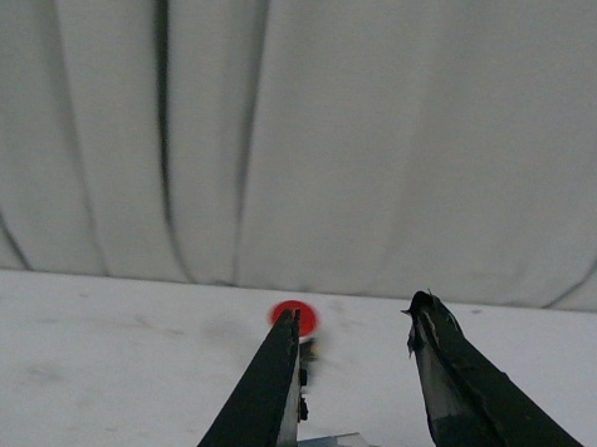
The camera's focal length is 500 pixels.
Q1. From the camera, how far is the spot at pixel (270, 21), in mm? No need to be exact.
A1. Its depth is about 334 mm.

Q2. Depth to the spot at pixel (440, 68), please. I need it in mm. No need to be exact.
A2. Somewhere near 357 mm.

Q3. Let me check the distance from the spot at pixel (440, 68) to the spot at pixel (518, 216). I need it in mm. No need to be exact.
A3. I'd say 161 mm.

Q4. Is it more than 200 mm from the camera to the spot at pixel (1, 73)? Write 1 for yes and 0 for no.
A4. 1

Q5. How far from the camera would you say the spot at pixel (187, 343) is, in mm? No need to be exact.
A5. The spot at pixel (187, 343) sits about 452 mm away.

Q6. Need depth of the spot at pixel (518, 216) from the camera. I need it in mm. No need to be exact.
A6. 438 mm or so.

